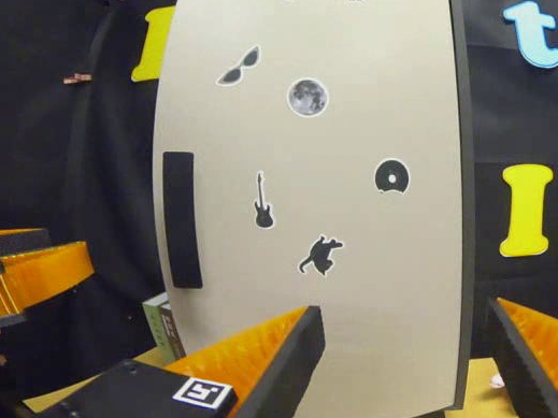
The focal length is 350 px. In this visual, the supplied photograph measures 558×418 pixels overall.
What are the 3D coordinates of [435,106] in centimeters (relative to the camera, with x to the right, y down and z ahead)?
(17.3, -12.9, 34.1)

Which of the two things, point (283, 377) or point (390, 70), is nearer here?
point (283, 377)

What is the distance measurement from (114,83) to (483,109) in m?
1.05

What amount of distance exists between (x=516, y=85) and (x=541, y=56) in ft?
0.46

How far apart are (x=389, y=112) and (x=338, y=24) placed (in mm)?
125

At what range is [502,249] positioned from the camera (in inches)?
30.56

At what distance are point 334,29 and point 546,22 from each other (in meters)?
0.86

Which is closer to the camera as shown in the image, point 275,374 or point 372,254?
point 275,374

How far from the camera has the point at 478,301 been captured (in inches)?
31.99

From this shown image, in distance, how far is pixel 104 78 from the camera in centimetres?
90.2

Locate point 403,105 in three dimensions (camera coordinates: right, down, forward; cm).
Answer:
(13.1, -12.5, 33.6)

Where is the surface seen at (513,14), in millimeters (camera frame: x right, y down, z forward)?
(629, -625, 661)

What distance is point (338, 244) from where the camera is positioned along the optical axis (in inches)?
13.47

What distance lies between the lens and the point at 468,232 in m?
0.36

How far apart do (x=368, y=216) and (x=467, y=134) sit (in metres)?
0.16

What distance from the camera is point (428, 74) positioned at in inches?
13.25

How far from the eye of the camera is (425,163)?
0.35 meters

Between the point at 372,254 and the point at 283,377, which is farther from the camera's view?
the point at 372,254

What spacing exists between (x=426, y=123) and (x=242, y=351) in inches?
12.94

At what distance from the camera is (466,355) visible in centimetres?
38.1

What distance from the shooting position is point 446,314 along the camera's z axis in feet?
1.21
